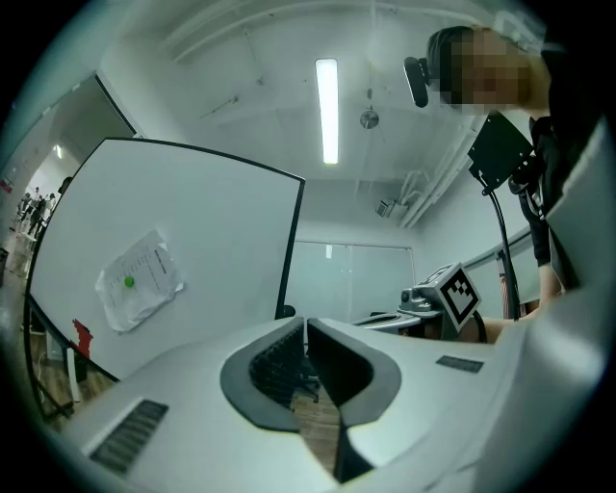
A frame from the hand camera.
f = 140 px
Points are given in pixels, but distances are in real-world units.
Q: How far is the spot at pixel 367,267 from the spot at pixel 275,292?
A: That's roughly 2.32 metres.
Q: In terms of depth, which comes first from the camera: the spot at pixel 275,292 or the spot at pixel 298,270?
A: The spot at pixel 275,292 is closest.
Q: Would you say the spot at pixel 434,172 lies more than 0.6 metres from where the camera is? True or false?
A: true
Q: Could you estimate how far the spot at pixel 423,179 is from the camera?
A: Somewhere near 2.09 metres.
